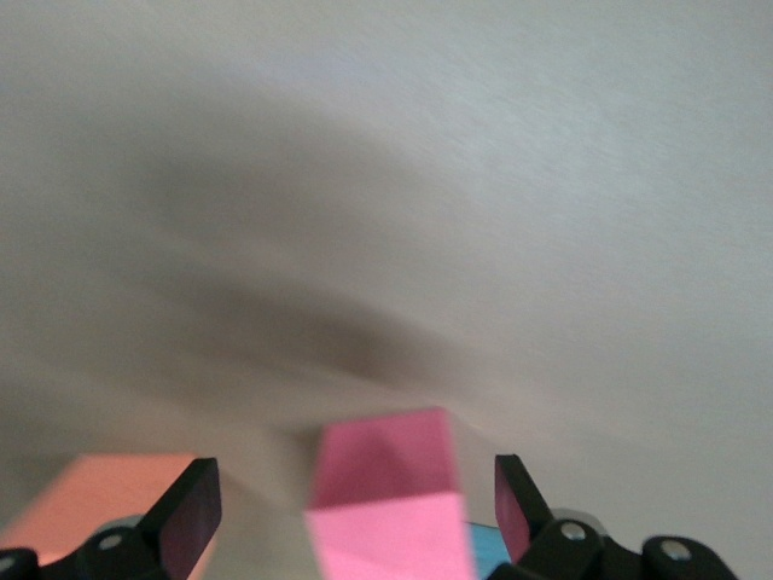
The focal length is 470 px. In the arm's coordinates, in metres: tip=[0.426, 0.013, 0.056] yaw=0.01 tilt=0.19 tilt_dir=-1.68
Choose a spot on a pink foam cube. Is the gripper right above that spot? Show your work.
Pink foam cube: at (394, 494)
Spot straight below the gripper: (367, 379)
Error right in the picture ≈ 0.013 m
Error up in the picture ≈ -0.018 m
Picture right, in the arm's axes = (cos(yaw), sin(yaw)) = (cos(0.01), sin(0.01)) = (1.000, 0.010)
Picture up, in the arm's axes = (-sin(yaw), cos(yaw)) = (-0.010, 1.000)
Move = error right × picture right + error up × picture up = 0.013 × (1.000, 0.010) + (-0.018) × (-0.010, 1.000) = (0.013, -0.018) m
Goal = tip + move = (0.426, 0.013) + (0.013, -0.018) = (0.439, -0.005) m
Length of the move = √(0.013² + (-0.018)²) = 0.022 m
Lined up (within 0.02 m)? 0.022 ≥ 0.02, so no
